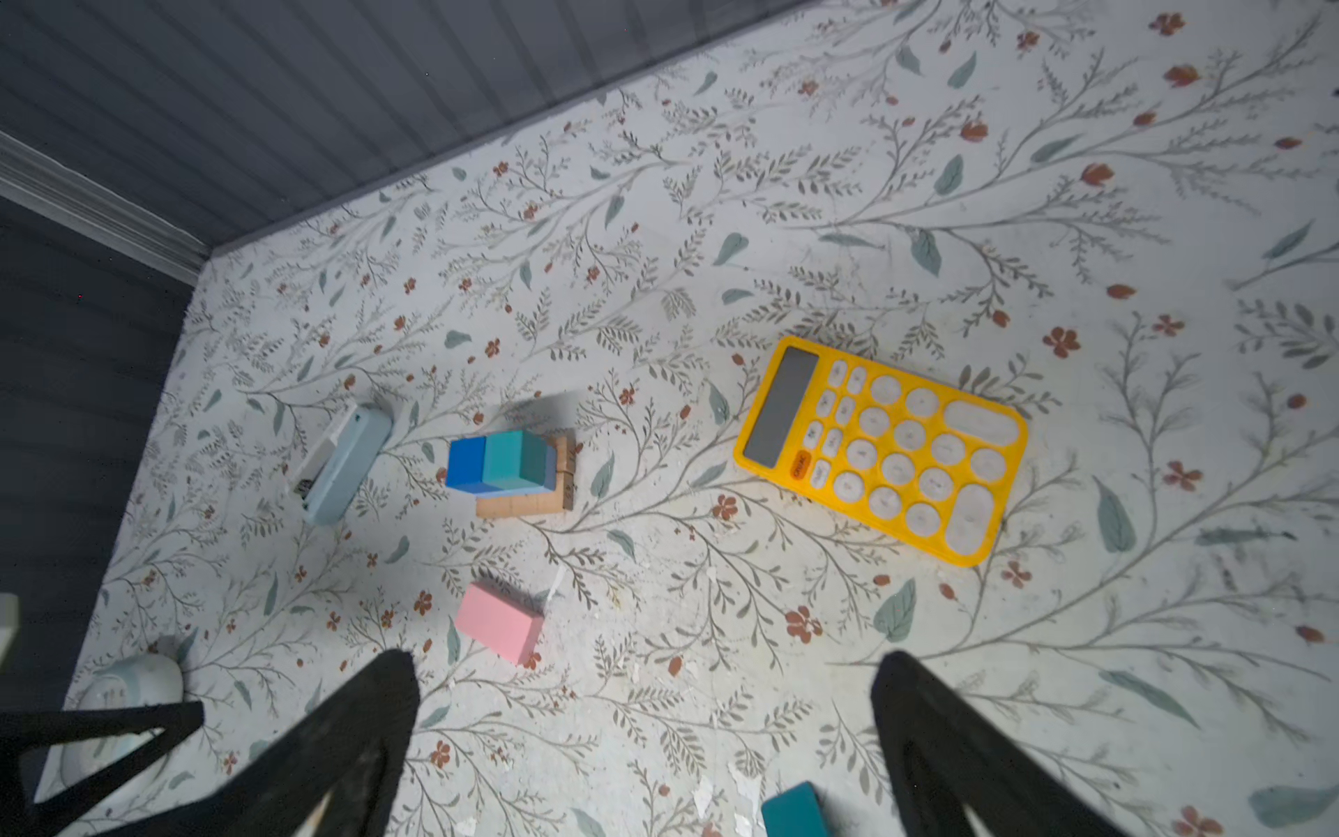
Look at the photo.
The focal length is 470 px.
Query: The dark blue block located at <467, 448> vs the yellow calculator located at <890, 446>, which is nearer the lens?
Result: yellow calculator
